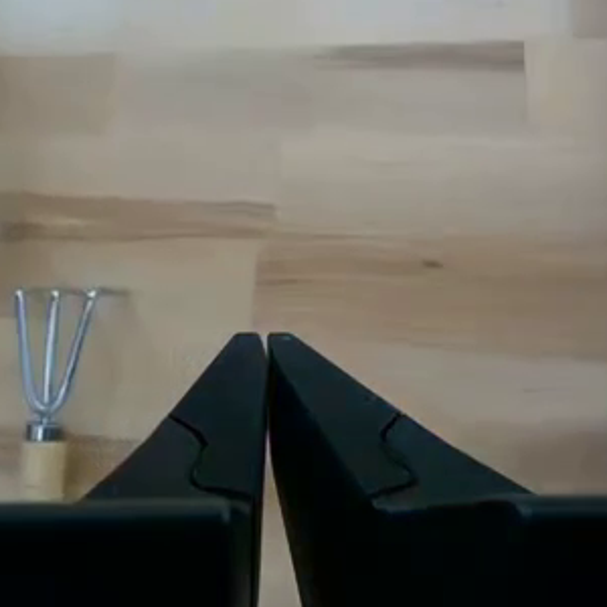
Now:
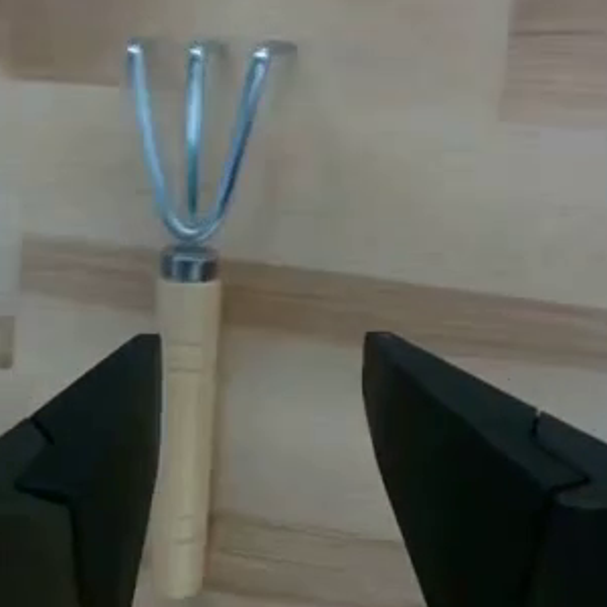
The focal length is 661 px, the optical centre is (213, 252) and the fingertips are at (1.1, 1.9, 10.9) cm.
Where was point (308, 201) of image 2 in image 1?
[133, 393]
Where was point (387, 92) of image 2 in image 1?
[183, 320]
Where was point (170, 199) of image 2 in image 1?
[33, 387]
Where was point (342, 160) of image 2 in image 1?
[153, 364]
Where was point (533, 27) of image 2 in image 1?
[269, 278]
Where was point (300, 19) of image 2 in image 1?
[133, 275]
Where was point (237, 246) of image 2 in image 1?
[85, 426]
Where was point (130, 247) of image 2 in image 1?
[11, 426]
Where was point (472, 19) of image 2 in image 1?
[233, 274]
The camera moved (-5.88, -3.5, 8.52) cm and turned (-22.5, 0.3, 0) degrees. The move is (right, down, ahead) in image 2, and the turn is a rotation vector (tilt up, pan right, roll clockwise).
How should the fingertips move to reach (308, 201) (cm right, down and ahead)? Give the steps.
Match in image 1: (133, 393)
Lens distortion: small
Without the rotation = (133, 393) rotated by (22.5, -0.3, 0) degrees = (130, 130)
Shift in x = 130 - 308 = -178 px
Pixels from centre = 130 - 213 = -83 px
Depth = (focal length · move right - pixels from centre · move ahead) / shift = (661 · (-5.88) - (-83) · 8.52) / (-178) = (-3886.68 - (-707.16)) / (-178) = -3179.52 / (-178) = 17.9 cm
Right of the camera = (x - centre x) · depth / focal length = (308 - 213) · 17.9 / 661 = 2.6 cm
Down from the camera = (y - centre y) · depth / focal length = (201 - 252) · 17.9 / 661 = -1.4 cm
From the fingertips = (right, down, depth) - fingertips = (2.6, -1.4, 17.9) - (1.1, 1.9, 10.9) = (1.5, -3.3, 7.0) cm
Between the fingers? no
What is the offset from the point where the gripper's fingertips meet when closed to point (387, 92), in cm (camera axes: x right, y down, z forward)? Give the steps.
Match in image 1: (183, 320)
Lens distortion: small
Without the rotation = (183, 320) rotated by (22.5, -0.3, 0) degrees = (178, 55)
Shift in x = 178 - 387 = -209 px
Pixels from centre = 178 - 213 = -35 px
Depth = (focal length · move right - pixels from centre · move ahead) / shift = (661 · (-5.88) - (-35) · 8.52) / (-209) = (-3886.68 - (-298.2)) / (-209) = -3588.48 / (-209) = 17.2 cm
Right of the camera = (x - centre x) · depth / focal length = (387 - 213) · 17.2 / 661 = 4.5 cm
Down from the camera = (y - centre y) · depth / focal length = (92 - 252) · 17.2 / 661 = -4.2 cm
From the fingertips = (right, down, depth) - fingertips = (4.5, -4.2, 17.2) - (1.1, 1.9, 10.9) = (3.4, -6.1, 6.3) cm
Between the fingers? no
